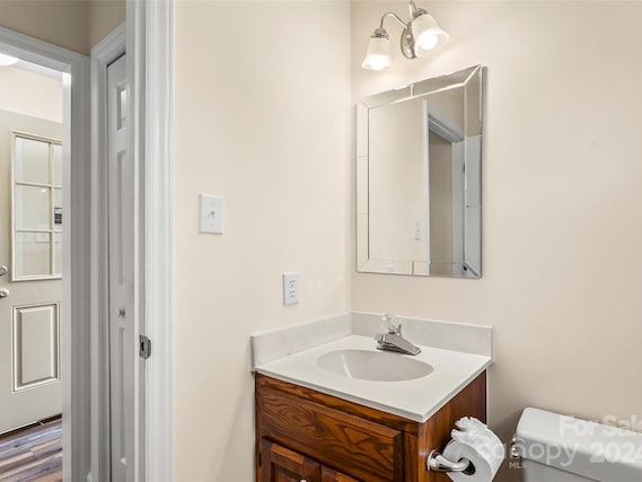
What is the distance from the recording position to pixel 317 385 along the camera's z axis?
1.04m

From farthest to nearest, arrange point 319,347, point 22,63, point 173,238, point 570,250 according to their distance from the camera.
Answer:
point 22,63 → point 319,347 → point 570,250 → point 173,238

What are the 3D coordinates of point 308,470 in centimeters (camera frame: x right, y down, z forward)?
(-3, 63, 106)

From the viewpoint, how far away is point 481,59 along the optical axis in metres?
1.34

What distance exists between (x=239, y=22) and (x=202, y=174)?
51cm

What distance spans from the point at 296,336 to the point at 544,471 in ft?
2.60

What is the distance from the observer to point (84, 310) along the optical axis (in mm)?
1783

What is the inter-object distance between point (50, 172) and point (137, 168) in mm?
2104

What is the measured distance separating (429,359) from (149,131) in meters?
1.09

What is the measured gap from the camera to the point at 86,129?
70.7 inches

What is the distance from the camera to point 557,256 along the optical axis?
1.20 metres

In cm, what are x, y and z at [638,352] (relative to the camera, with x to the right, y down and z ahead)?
(87, 31, 108)

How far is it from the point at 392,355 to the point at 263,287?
511mm

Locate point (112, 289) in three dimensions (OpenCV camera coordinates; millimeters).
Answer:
(-945, 220, 1730)

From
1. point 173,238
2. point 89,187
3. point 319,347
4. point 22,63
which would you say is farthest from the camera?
point 22,63

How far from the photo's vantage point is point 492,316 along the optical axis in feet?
4.31

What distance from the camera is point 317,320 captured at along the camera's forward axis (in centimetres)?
145

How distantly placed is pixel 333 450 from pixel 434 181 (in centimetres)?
96

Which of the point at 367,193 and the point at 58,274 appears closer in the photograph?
the point at 367,193

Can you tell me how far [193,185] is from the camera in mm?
1048

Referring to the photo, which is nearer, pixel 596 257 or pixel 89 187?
pixel 596 257

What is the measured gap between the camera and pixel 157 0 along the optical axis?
1002 mm
